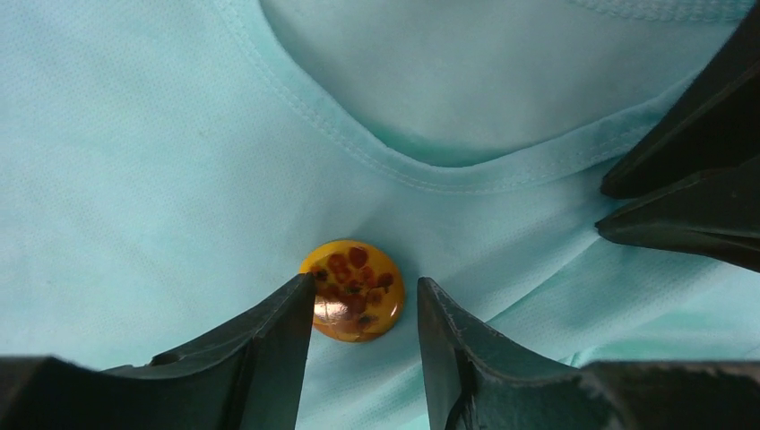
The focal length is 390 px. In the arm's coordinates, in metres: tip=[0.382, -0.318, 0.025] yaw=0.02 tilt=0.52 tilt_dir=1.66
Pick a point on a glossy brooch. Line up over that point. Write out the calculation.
Glossy brooch: at (351, 289)
Spot straight below the gripper: (365, 280)
Error right in the image ~ -0.006 m
Error up in the image ~ -0.003 m
Image right, in the arm's axes = (cos(yaw), sin(yaw)) = (cos(0.02), sin(0.02)) = (1.000, 0.020)
Image up, in the arm's axes = (-sin(yaw), cos(yaw)) = (-0.020, 1.000)
Move = error right * image right + error up * image up = -0.006 * (1.000, 0.020) + (-0.003) * (-0.020, 1.000) = (-0.006, -0.003) m
Goal = tip + move = (0.382, -0.318) + (-0.006, -0.003) = (0.376, -0.321) m
Length of the move = sqrt((-0.006)**2 + (-0.003)**2) = 0.007 m
Lined up to begin with (within 0.02 m)? 0.007 < 0.02, so yes
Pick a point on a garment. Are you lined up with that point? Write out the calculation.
Garment: at (134, 134)
Spot straight below the gripper: (365, 280)
Error right in the image ~ -0.082 m
Error up in the image ~ 0.055 m
Image right, in the arm's axes = (cos(yaw), sin(yaw)) = (cos(0.02), sin(0.02)) = (1.000, 0.020)
Image up, in the arm's axes = (-sin(yaw), cos(yaw)) = (-0.020, 1.000)
Move = error right * image right + error up * image up = -0.082 * (1.000, 0.020) + 0.055 * (-0.020, 1.000) = (-0.083, 0.053) m
Goal = tip + move = (0.382, -0.318) + (-0.083, 0.053) = (0.299, -0.265) m
Length of the move = sqrt((-0.083)**2 + 0.053**2) = 0.098 m
Lined up (within 0.02 m)? 0.098 >= 0.02, so no
